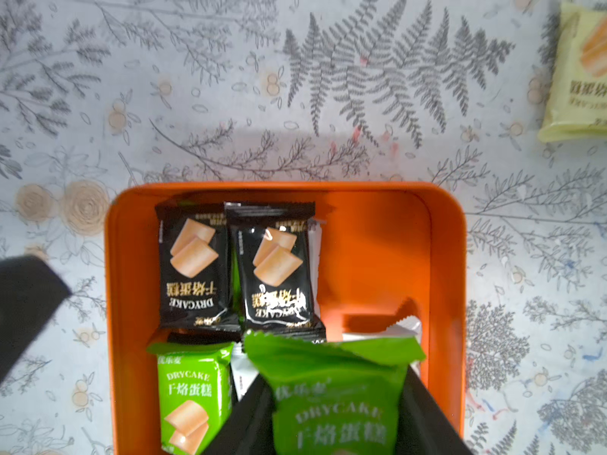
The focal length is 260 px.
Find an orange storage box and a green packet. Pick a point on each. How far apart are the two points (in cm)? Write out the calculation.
Orange storage box: pixel (394, 231), depth ~ 18.1 cm
Green packet: pixel (194, 378), depth ~ 15.5 cm
Difference across the image ~ 15.2 cm
Depth difference = 18.1 - 15.5 = 2.6 cm
Straight-line distance = sqrt(difference across the image**2 + depth difference**2) = sqrt(15.2**2 + 2.6**2) = 15.4 cm
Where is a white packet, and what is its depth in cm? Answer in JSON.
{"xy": [406, 329], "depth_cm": 18.0}
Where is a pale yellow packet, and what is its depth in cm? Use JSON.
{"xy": [601, 38], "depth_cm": 15.7}
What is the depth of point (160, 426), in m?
0.16
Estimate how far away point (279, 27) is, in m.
0.18
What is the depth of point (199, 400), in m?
0.16
